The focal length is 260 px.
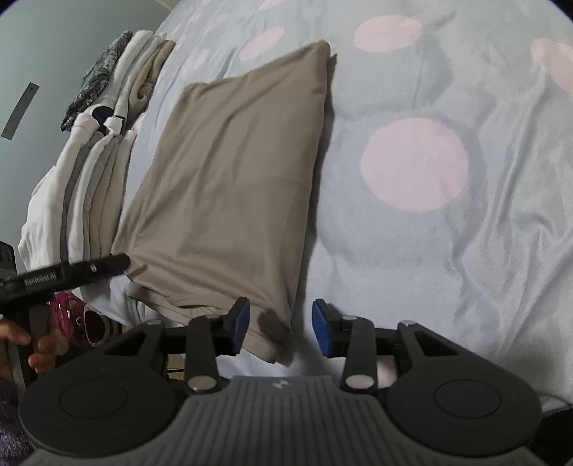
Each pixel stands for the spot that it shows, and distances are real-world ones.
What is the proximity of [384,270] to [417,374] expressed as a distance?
0.086 metres

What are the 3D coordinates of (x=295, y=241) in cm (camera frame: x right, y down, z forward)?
(0.7, 0.2, 15.8)

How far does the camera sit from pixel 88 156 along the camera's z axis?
0.365m

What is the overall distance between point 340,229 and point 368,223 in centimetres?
1.8

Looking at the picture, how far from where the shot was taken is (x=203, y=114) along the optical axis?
0.813 ft

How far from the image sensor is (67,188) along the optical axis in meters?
0.334

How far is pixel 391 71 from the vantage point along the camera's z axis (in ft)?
0.520

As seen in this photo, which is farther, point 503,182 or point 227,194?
point 227,194

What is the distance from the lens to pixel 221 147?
0.221 m

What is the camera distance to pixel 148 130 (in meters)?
0.399

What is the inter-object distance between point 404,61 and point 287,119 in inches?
4.10

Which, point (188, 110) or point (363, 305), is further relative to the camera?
point (188, 110)

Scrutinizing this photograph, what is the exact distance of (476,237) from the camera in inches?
4.33

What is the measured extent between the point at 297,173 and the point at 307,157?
14 mm

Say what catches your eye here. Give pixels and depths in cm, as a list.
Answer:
- bedsheet [448,251]: 11.8 cm

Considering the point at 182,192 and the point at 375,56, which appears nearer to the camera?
the point at 375,56

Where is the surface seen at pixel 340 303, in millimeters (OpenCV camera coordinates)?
(32, 37, 146)

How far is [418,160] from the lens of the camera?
13.7 centimetres
